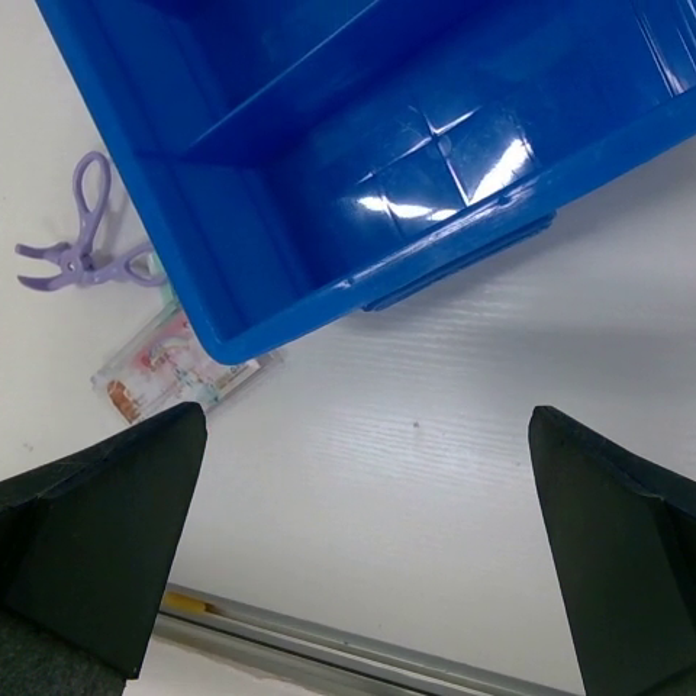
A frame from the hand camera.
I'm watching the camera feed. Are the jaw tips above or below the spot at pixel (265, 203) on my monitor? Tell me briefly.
The jaw tips appear below the spot at pixel (265, 203) in the shot.
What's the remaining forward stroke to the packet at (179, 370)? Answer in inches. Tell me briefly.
Along the tool axis, the packet at (179, 370) sits beyond the tool tip by 4.5 inches.
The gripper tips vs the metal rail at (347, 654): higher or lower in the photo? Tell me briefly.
In the photo, the gripper tips appear higher than the metal rail at (347, 654).
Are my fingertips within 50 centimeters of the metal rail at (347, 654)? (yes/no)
yes
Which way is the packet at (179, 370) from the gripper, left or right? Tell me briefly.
In this image, the packet at (179, 370) sits on the gripper's left.
